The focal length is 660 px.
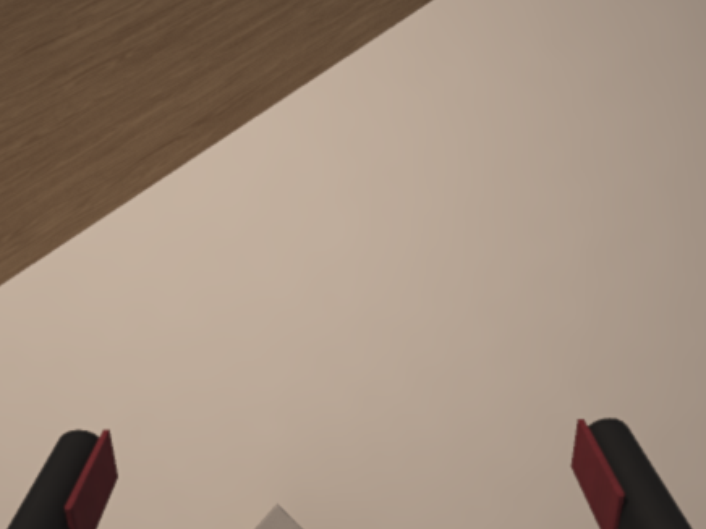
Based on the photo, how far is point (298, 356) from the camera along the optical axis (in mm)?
361

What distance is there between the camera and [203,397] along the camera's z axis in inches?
13.58

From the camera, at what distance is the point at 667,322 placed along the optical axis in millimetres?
394

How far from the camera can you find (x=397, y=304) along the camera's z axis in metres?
0.38

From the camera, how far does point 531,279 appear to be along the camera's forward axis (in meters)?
0.40

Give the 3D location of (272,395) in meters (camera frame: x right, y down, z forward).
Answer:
(-0.042, 0.068, 0.349)

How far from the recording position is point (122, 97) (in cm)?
152.5

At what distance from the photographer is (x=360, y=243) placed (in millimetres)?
399

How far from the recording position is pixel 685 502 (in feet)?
1.13

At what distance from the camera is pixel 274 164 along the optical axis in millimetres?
420

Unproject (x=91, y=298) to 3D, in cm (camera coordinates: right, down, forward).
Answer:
(-14.4, 1.9, 36.4)

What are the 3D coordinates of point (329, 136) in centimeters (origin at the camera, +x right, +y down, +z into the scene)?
(-1.6, -8.5, 43.6)
